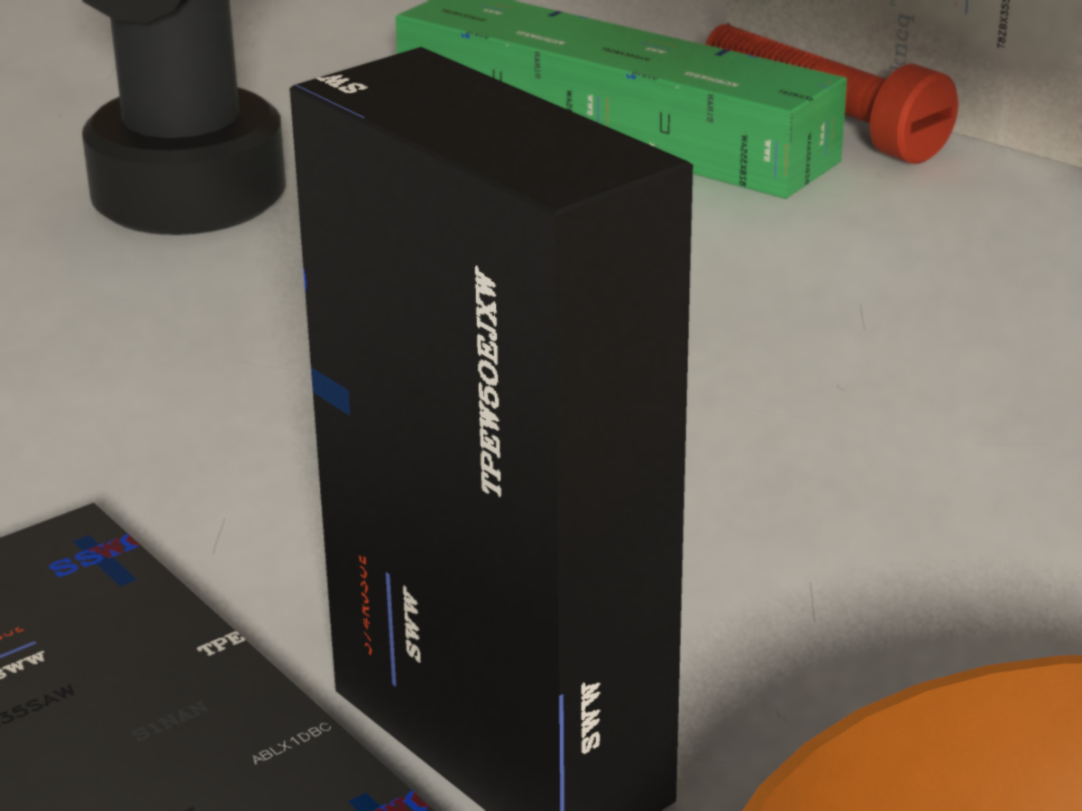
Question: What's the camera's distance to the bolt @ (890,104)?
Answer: 837 mm.

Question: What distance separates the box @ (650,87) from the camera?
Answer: 843 mm.

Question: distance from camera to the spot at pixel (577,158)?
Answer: 435 mm.

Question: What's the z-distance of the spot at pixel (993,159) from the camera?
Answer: 859 mm.

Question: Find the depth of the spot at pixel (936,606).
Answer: 590 mm.

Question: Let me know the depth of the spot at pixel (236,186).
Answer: 800 mm.

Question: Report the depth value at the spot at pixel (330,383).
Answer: 504 mm.

